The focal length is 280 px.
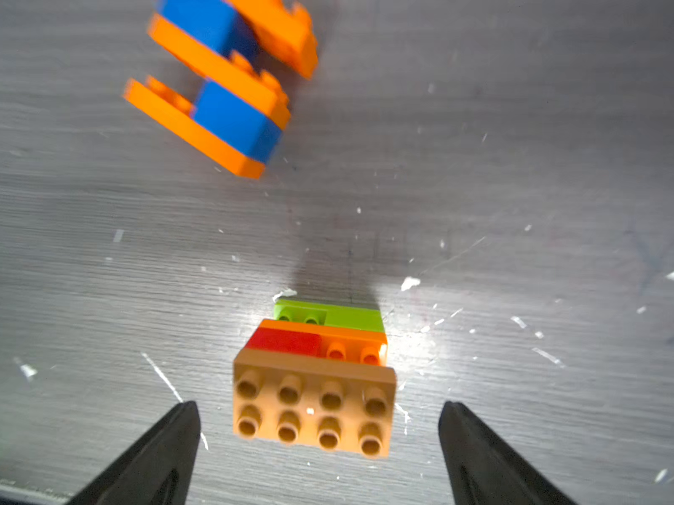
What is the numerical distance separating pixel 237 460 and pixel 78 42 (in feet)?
0.863

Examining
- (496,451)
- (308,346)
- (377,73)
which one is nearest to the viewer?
(496,451)

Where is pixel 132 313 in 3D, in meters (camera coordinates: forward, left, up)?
(0.184, 0.136, -0.038)

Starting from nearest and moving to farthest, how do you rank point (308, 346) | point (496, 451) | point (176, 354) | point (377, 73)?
point (496, 451)
point (308, 346)
point (377, 73)
point (176, 354)

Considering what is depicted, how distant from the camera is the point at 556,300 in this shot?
157mm

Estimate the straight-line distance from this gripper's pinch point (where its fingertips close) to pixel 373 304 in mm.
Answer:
79

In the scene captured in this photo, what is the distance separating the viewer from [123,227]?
17.4 cm

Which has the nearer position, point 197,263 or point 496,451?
point 496,451

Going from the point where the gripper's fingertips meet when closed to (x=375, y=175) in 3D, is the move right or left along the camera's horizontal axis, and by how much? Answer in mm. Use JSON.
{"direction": "right", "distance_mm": 23}

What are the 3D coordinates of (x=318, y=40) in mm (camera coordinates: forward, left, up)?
(145, 10, 101)

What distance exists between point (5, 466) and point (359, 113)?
1.211ft

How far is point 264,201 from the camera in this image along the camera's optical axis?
16.2cm

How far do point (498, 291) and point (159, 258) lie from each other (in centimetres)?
20.2

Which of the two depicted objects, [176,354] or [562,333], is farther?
[176,354]

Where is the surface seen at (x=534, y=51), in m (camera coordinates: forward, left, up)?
(0.138, -0.094, 0.089)

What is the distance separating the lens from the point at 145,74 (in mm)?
156

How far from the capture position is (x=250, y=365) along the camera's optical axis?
0.350ft

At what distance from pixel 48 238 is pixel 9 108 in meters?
0.076

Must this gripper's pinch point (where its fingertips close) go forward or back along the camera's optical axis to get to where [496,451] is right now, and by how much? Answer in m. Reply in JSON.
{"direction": "back", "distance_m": 0.017}

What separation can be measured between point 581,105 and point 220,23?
0.558 feet

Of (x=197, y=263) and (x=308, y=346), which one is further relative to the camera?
(x=197, y=263)

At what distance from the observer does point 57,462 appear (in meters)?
0.213

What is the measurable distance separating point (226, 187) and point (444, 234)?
0.411ft

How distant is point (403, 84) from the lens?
145mm

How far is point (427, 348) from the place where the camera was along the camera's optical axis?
0.168m

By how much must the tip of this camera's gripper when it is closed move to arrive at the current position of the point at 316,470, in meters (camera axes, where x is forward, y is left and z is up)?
(0.096, 0.011, -0.087)

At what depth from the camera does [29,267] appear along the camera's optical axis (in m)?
0.185
